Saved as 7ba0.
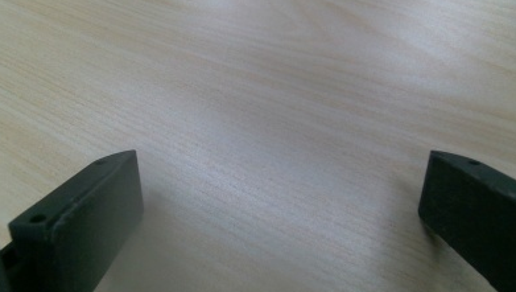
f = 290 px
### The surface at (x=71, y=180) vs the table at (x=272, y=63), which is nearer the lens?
the surface at (x=71, y=180)

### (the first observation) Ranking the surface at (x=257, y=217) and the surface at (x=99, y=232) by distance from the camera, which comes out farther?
the surface at (x=257, y=217)

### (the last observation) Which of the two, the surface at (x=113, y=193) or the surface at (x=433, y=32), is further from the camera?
the surface at (x=433, y=32)

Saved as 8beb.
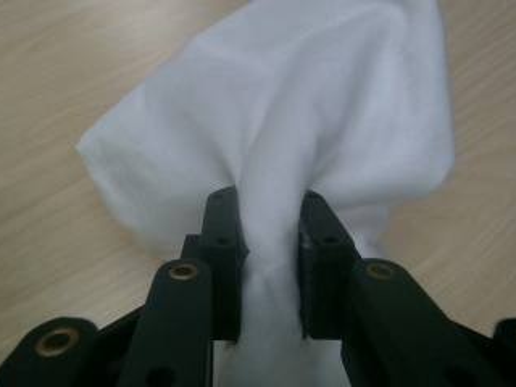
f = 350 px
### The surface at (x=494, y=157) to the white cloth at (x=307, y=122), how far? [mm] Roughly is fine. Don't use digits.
one hundred seventy-five millimetres

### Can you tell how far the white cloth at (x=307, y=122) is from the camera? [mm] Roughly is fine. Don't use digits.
one hundred two millimetres

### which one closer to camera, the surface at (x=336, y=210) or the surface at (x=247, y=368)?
the surface at (x=247, y=368)

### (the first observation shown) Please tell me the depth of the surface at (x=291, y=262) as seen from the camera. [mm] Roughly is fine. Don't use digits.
eighty-nine millimetres

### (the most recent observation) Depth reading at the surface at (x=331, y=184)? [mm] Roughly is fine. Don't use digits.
one hundred fifteen millimetres

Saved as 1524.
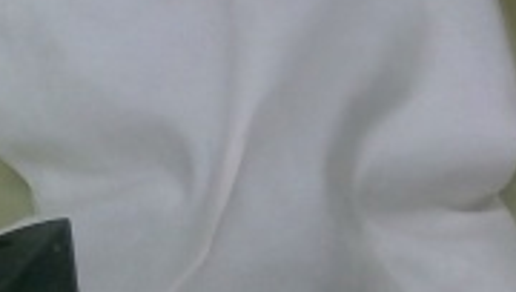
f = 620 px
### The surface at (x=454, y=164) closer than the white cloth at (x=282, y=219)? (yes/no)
no

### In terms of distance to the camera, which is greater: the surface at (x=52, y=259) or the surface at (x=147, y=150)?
the surface at (x=147, y=150)

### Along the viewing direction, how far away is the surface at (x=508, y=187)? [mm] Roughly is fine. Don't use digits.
one hundred eighty-one millimetres

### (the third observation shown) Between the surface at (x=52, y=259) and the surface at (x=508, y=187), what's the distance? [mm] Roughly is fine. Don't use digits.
one hundred forty-one millimetres

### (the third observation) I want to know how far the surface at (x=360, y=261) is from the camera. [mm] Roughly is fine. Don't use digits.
one hundred thirty-two millimetres

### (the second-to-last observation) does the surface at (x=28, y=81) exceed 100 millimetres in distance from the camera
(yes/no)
yes

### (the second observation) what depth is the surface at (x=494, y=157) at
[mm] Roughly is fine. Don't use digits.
two hundred twenty-two millimetres

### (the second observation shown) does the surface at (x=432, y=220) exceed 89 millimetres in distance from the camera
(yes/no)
yes

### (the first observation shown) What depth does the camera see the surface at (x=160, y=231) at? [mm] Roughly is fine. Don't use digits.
ninety-three millimetres

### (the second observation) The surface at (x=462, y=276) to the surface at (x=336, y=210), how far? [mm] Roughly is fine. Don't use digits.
one hundred nine millimetres

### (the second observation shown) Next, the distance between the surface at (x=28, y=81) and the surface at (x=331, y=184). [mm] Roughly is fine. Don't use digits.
two hundred nineteen millimetres

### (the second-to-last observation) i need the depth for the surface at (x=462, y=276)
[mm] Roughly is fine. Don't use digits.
one hundred eighty-eight millimetres

